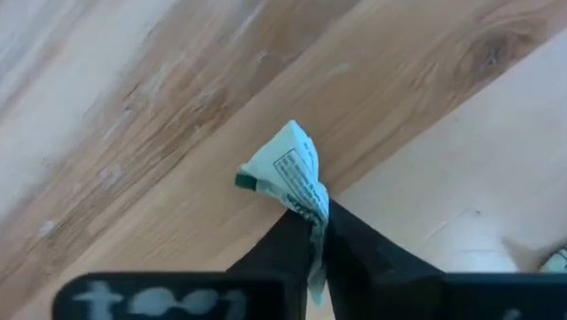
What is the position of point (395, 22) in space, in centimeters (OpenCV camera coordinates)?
(3.2, -3.9, 8.7)

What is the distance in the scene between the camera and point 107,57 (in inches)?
3.69

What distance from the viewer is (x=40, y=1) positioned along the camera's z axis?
89mm

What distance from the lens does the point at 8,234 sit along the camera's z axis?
119 millimetres

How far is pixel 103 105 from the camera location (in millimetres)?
99

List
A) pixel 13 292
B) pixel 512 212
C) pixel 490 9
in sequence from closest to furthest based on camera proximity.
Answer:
pixel 490 9 → pixel 512 212 → pixel 13 292

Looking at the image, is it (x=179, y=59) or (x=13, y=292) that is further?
(x=13, y=292)

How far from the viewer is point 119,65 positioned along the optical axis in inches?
3.72

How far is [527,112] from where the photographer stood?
9.6 centimetres

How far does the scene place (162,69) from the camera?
9.4 cm

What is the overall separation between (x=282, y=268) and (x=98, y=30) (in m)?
0.086

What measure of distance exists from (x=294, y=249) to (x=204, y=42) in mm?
64

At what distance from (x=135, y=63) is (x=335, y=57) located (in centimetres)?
6.0

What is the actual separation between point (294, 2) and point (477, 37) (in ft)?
0.178

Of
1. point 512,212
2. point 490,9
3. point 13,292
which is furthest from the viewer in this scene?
point 13,292

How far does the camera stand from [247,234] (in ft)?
0.379

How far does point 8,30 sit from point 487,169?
0.512 feet

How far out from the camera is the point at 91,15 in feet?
0.294

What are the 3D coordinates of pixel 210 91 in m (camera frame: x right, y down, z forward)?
(-0.023, -0.021, 0.096)

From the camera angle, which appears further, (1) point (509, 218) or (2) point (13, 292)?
(2) point (13, 292)

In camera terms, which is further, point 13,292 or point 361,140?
point 13,292

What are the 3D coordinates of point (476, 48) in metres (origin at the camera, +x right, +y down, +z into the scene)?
(0.057, -0.033, 0.089)

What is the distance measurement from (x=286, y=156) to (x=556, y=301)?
67 millimetres
